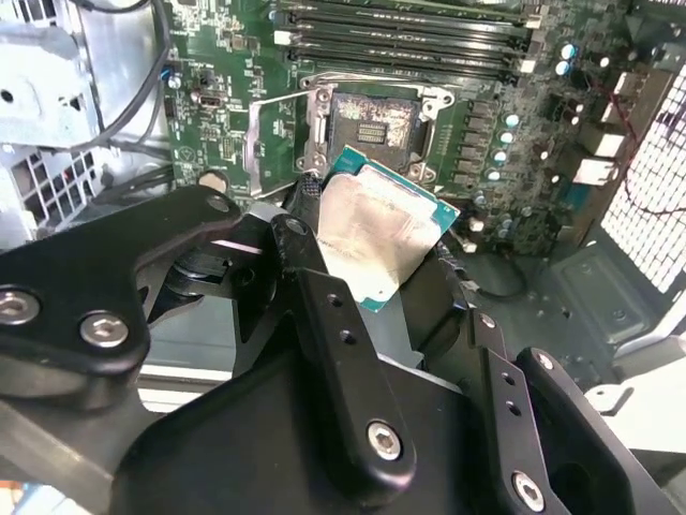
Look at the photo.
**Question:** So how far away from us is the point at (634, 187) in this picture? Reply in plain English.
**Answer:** Somewhere near 26.4 cm.

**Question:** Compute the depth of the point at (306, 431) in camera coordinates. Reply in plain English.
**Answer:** Around 6.6 cm.

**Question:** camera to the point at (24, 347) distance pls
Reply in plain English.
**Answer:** Maybe 5.3 cm.

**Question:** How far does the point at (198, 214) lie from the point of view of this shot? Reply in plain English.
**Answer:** The point at (198, 214) sits about 9.5 cm away.

